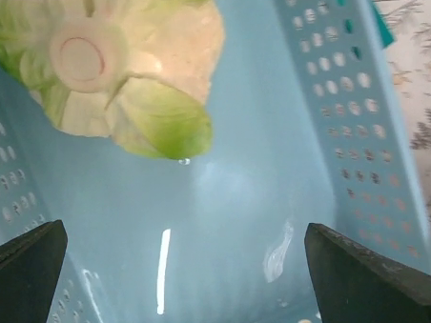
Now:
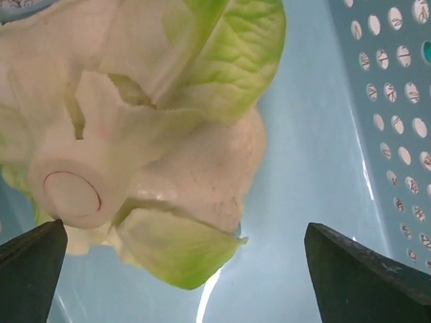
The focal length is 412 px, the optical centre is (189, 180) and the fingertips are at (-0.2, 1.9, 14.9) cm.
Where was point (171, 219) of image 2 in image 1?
[158, 86]
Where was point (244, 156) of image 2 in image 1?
[209, 38]
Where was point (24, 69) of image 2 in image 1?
out of view
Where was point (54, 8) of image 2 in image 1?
out of view
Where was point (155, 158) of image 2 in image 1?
[146, 38]
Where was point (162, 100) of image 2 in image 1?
out of view
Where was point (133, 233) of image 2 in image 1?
[129, 98]
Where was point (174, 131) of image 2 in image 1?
[160, 12]
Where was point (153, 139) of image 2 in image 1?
[145, 18]
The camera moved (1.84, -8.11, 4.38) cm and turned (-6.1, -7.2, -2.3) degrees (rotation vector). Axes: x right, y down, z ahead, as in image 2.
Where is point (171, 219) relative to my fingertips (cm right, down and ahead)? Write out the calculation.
Same point in image 1: (158, 86)
Lens distortion: small
Without the rotation = (158, 86) rotated by (6.1, 7.2, 2.3) degrees = (215, 38)
Parallax in y = 38 - 219 = -181 px
Pixels from centre = 38 - 180 = -142 px
Depth = (focal length × move down - pixels from centre × move ahead) / parallax = (412 × (-8.11) - (-142) × 4.38) / (-181) = (-3341.32 - (-621.96)) / (-181) = -2719.36 / (-181) = 15.0 cm
Right of the camera = (x - centre x) × depth / focal length = (171 - 189) × 15.0 / 412 = -0.7 cm
Down from the camera = (y - centre y) × depth / focal length = (219 - 180) × 15.0 / 412 = 1.4 cm
From the fingertips = (right, down, depth) - fingertips = (-0.7, 1.4, 15.0) - (-0.2, 1.9, 14.9) = (-0.5, -0.5, 0.1) cm
Is that point where the fingertips would close? yes
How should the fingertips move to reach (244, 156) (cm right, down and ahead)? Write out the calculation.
Same point in image 1: (209, 38)
Lens distortion: small
Without the rotation = (209, 38) rotated by (6.1, 7.2, 2.3) degrees = (271, -14)
Parallax in y = -14 - 156 = -170 px
Pixels from centre = -14 - 180 = -194 px
Depth = (focal length × move down - pixels from centre × move ahead) / parallax = (412 × (-8.11) - (-194) × 4.38) / (-170) = (-3341.32 - (-849.72)) / (-170) = -2491.6 / (-170) = 14.7 cm
Right of the camera = (x - centre x) × depth / focal length = (244 - 189) × 14.7 / 412 = 2.0 cm
Down from the camera = (y - centre y) × depth / focal length = (156 - 180) × 14.7 / 412 = -0.9 cm
From the fingertips = (right, down, depth) - fingertips = (2.0, -0.9, 14.7) - (-0.2, 1.9, 14.9) = (2.2, -2.8, -0.2) cm
Is that point where the fingertips would close? no
